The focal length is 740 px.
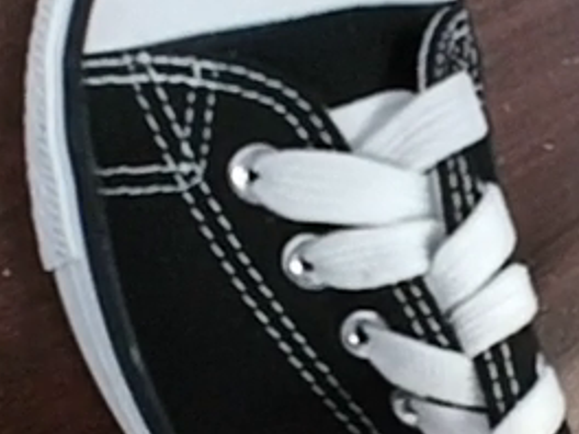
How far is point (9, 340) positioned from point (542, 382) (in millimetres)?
100

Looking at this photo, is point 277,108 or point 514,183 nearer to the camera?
point 277,108

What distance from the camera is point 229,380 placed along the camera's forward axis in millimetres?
125

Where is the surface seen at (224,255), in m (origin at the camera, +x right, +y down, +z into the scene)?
(-0.011, 0.006, 0.123)

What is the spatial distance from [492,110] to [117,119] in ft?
0.34

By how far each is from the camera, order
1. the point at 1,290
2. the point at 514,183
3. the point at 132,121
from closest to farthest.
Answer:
the point at 132,121, the point at 1,290, the point at 514,183

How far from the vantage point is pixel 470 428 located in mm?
115

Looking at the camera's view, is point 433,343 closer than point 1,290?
Yes

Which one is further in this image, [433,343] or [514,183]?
[514,183]

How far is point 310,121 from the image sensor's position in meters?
0.12

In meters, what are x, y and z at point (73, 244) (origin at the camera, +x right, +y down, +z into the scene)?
(-0.037, 0.005, 0.123)

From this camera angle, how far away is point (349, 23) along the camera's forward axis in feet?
0.40

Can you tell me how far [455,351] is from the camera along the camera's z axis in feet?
0.38

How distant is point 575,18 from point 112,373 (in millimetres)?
158

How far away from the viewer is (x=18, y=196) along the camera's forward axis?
0.466 ft

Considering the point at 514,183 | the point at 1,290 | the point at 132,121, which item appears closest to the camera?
the point at 132,121

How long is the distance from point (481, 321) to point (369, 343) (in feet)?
0.07

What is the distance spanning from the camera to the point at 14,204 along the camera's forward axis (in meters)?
0.14

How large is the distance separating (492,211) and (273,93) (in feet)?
0.13

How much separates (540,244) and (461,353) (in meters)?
0.08

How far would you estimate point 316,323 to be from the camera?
0.13m

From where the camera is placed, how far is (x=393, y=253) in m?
0.12

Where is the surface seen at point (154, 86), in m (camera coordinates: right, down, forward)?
(-0.022, -0.021, 0.117)
